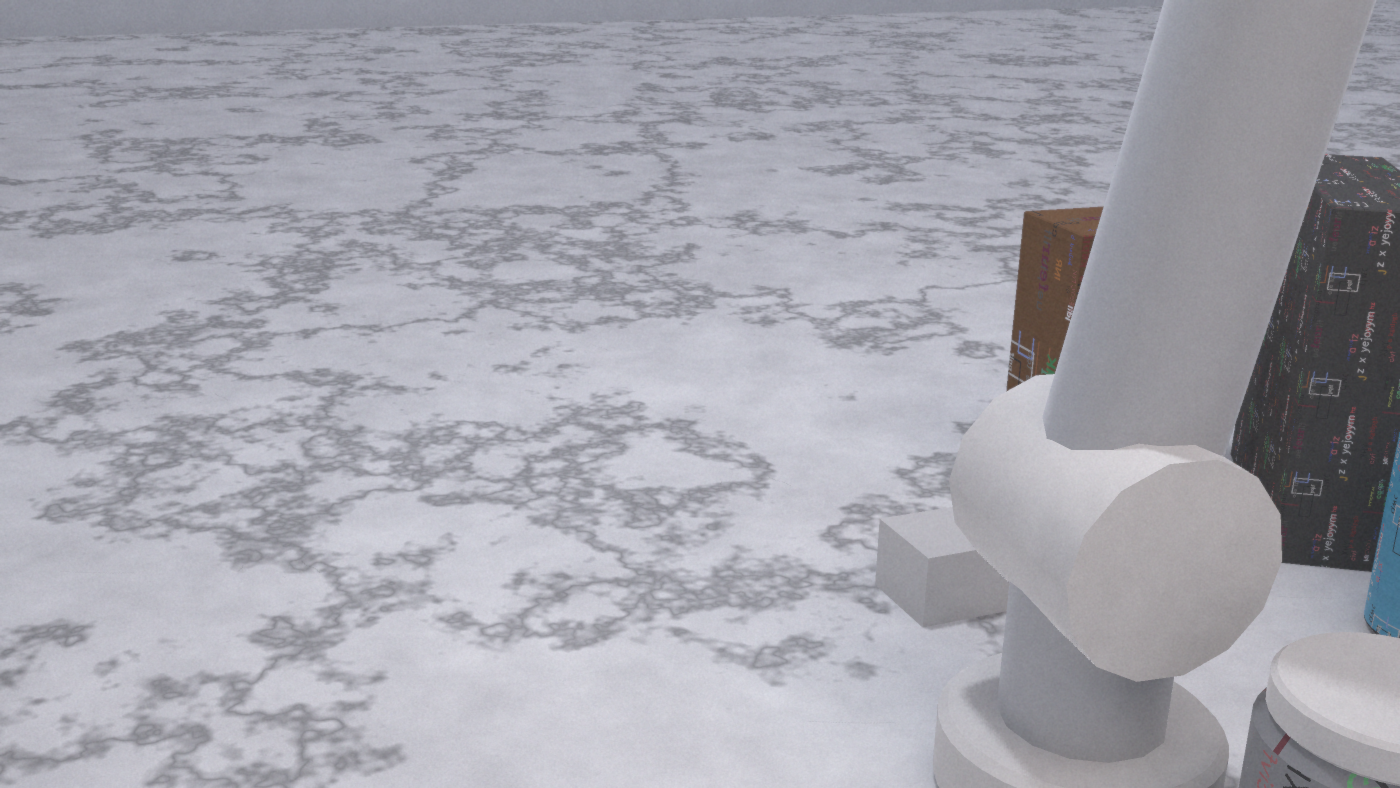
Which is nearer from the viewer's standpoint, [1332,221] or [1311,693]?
[1311,693]

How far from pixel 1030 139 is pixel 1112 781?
5.492 feet

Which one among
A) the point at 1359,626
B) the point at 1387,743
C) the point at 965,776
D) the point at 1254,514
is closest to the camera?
the point at 1387,743

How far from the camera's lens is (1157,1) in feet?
14.243

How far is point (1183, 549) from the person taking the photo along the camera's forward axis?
529 mm

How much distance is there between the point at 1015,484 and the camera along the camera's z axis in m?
0.560

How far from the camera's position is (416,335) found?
1185mm

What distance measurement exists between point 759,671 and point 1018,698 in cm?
15.2

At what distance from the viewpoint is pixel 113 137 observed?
6.505ft

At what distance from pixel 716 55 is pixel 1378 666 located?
8.567ft

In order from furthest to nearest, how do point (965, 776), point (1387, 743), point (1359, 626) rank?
point (1359, 626) → point (965, 776) → point (1387, 743)

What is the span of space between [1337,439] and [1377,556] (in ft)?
0.256

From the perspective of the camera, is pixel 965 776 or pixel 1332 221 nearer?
pixel 965 776

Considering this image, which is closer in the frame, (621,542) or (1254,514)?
(1254,514)

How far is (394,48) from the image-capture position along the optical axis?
2.983 m

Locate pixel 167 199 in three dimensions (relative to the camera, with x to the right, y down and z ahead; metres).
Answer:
(-0.599, -0.219, 1.633)

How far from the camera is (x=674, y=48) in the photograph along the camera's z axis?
10.120 ft

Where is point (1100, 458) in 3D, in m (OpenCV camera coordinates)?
(0.147, 0.024, 0.534)

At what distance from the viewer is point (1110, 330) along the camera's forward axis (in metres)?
0.532

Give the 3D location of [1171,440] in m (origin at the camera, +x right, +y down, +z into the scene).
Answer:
(0.172, 0.017, 0.530)

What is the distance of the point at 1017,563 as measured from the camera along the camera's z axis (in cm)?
55.9

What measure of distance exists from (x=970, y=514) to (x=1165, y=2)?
0.211 metres

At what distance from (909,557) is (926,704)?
0.311 feet
